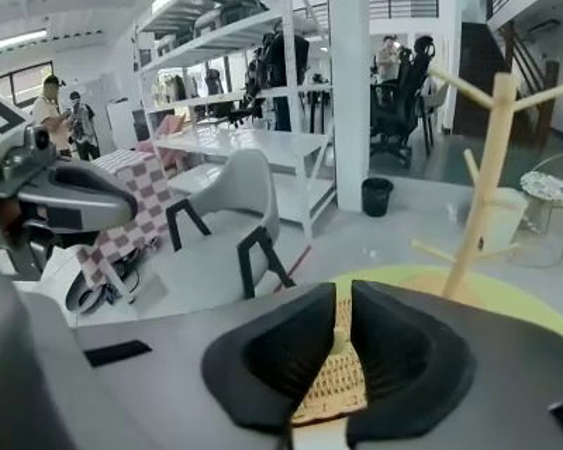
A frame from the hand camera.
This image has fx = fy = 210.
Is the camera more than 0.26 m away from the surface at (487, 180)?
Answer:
No
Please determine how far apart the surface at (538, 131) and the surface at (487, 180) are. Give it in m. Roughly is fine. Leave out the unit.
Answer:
3.7
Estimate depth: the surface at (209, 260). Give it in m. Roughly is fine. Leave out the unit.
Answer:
0.9
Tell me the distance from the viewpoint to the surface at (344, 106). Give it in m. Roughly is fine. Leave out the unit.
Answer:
1.3
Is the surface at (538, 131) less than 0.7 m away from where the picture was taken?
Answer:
No
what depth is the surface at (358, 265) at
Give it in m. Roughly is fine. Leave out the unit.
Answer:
1.3
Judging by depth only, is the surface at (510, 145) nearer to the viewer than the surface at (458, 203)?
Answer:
No
